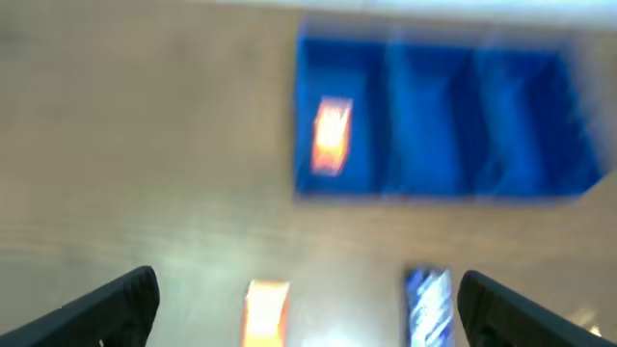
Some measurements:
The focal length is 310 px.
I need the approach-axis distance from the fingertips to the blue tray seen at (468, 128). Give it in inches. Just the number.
10.4
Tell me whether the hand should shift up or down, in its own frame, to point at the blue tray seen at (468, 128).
down
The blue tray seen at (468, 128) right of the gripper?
Yep.
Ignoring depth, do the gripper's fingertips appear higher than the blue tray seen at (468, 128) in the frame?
Nope.
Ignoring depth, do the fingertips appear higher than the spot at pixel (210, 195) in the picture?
Nope.
